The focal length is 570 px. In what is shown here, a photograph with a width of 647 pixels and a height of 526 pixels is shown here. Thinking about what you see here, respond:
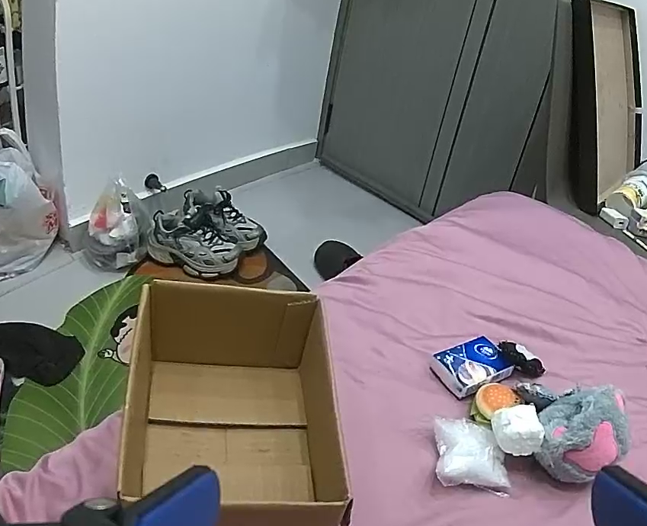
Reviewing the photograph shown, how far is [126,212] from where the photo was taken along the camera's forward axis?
52.85 inches

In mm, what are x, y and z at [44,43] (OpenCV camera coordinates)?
(-662, -523, 1146)

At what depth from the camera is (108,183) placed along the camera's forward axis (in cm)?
142.2

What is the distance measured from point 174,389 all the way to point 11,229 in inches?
38.57

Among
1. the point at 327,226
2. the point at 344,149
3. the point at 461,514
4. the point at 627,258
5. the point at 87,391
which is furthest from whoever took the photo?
the point at 344,149

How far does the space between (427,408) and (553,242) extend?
39.7cm

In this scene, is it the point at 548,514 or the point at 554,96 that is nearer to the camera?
the point at 548,514

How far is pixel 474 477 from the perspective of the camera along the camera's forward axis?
44.9cm

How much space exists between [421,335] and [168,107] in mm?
1115

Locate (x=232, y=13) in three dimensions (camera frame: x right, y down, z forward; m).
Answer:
(-0.261, -0.679, 1.430)

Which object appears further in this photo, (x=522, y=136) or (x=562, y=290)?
(x=522, y=136)

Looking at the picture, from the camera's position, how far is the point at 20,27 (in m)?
1.258

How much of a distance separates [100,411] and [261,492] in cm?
70.7

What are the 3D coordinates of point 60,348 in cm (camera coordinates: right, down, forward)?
(-56.5, 16.4, 111.1)

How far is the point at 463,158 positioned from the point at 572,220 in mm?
771

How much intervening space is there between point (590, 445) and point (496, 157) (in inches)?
47.28

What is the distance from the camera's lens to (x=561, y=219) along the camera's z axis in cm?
85.5

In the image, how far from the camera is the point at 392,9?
157.8 cm

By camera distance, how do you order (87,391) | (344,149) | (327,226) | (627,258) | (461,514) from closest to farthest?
(461,514)
(627,258)
(87,391)
(327,226)
(344,149)

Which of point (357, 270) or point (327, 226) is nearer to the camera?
point (357, 270)

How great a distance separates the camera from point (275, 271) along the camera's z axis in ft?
4.727

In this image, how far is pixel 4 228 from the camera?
1.211 m

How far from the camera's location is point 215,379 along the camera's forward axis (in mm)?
514
